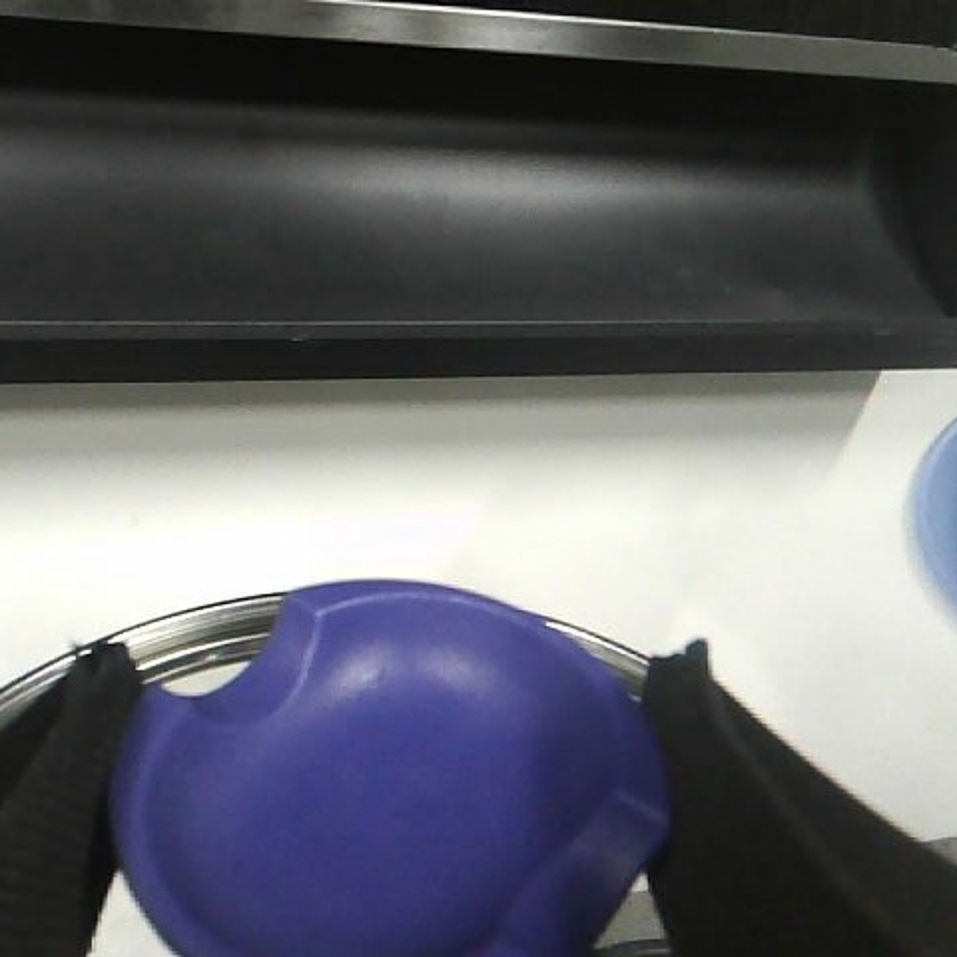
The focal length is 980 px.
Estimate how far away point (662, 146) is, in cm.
42.0
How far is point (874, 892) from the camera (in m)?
0.07
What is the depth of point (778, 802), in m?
0.08
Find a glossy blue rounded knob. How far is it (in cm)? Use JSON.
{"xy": [423, 778], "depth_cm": 10.8}
